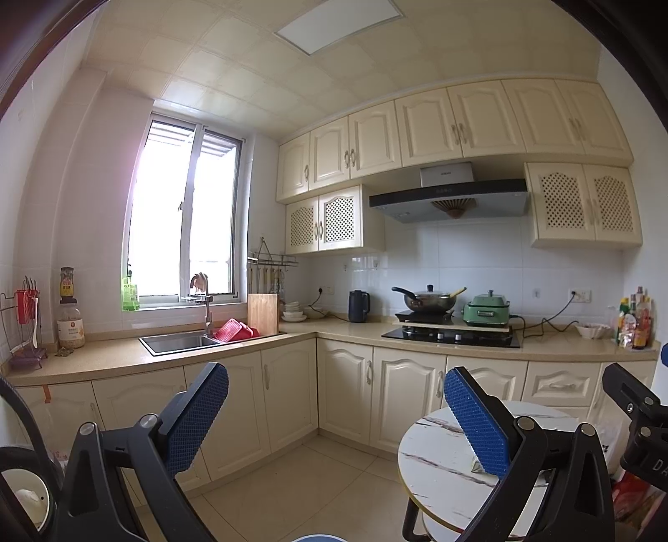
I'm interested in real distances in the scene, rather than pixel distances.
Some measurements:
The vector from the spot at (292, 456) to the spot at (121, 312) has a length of one hundred forty-eight centimetres.
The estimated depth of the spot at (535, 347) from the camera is one hundred ten centimetres.
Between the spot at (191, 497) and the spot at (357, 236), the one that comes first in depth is the spot at (191, 497).
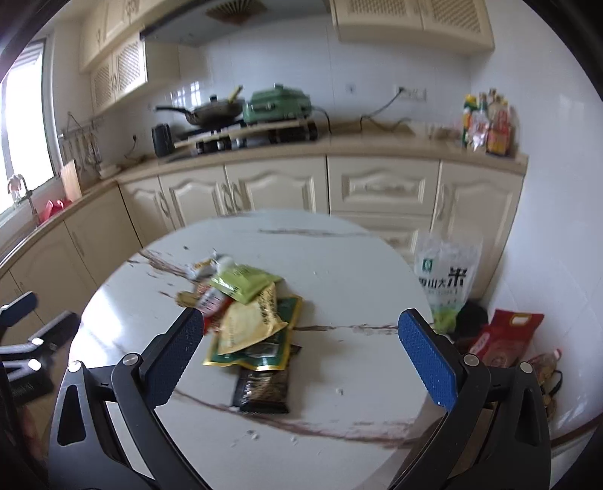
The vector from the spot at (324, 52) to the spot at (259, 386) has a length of one hundred forty-five centimetres.
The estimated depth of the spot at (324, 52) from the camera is ninety-eight centimetres.
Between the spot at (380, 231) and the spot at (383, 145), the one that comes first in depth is the spot at (383, 145).
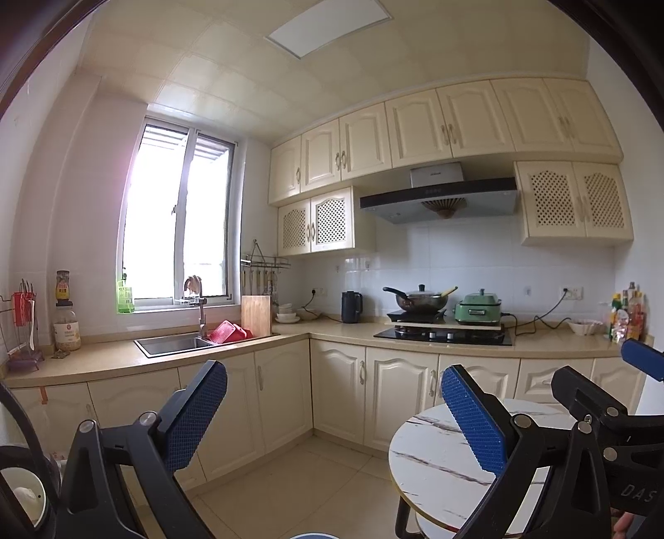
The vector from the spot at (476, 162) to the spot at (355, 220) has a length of ninety-four centimetres.
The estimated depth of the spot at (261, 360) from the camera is one hundred thirty-four centimetres.
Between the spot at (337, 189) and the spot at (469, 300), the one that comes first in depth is the spot at (469, 300).
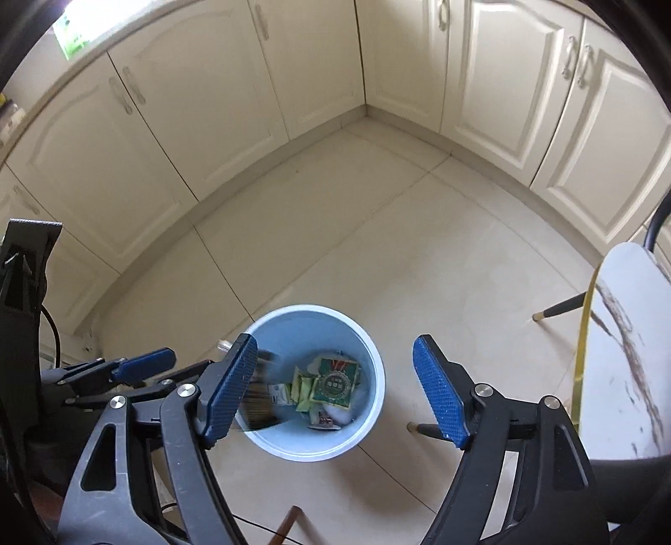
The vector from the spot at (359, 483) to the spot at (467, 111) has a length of one hundred eighteen centimetres.
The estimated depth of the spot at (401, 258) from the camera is seventy-four centimetres.
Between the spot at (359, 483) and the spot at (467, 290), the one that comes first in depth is the spot at (359, 483).
